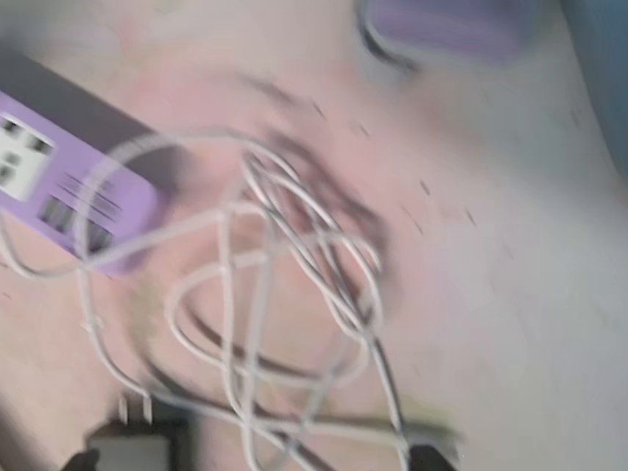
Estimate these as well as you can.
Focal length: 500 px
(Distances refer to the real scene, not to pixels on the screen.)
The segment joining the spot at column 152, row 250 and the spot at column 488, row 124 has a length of 0.193 meters.
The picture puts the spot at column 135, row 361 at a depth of 0.264 meters.
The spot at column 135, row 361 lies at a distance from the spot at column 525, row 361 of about 0.201 meters.
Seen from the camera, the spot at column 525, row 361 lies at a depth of 0.274 meters.
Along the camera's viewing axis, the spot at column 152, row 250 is 0.267 meters out.
